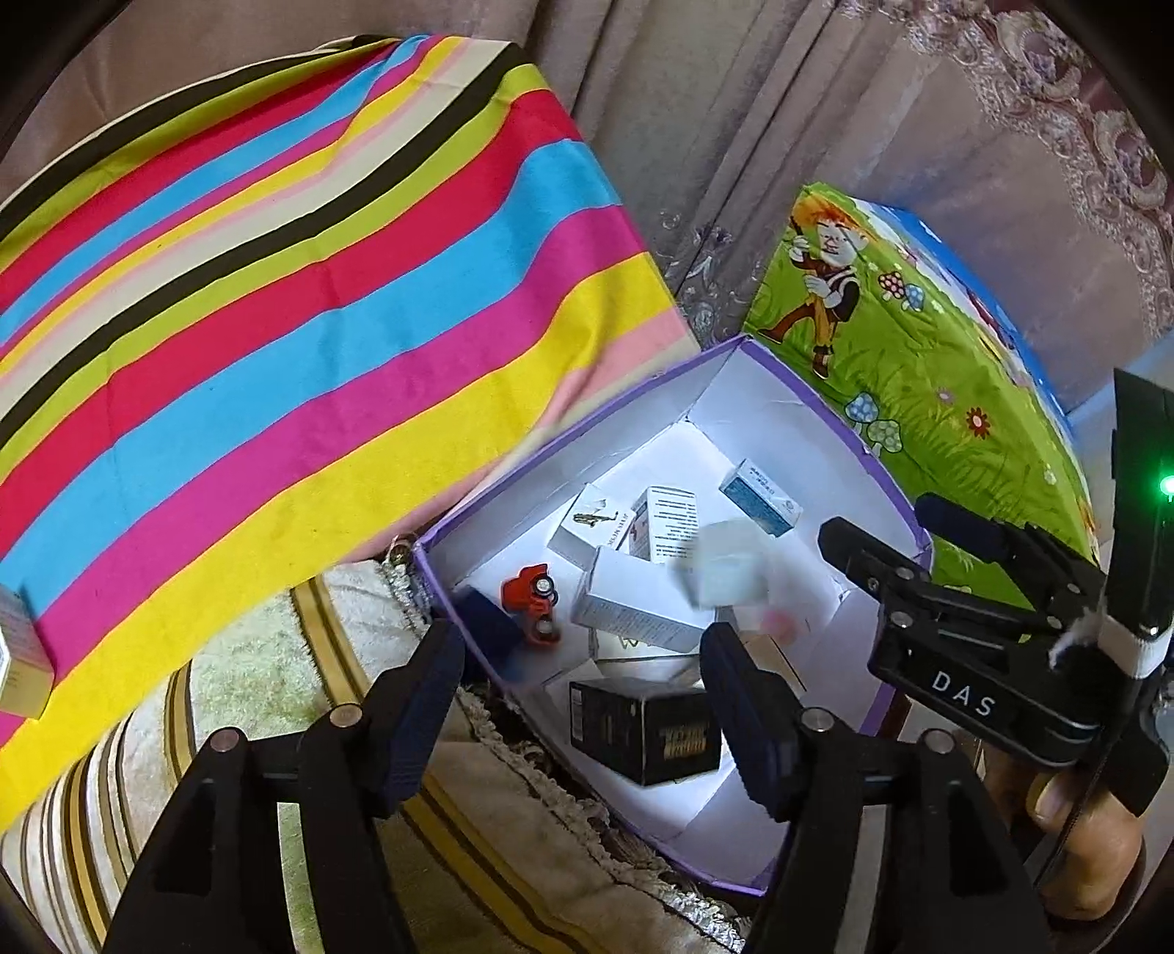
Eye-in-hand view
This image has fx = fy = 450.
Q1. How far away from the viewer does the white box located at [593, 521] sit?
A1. About 29.2 centimeters.

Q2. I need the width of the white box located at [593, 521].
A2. About 4.0 centimeters.

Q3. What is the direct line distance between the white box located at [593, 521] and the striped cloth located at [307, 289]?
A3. About 25.2 centimeters.

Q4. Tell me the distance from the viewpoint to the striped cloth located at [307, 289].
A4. About 23.8 centimeters.

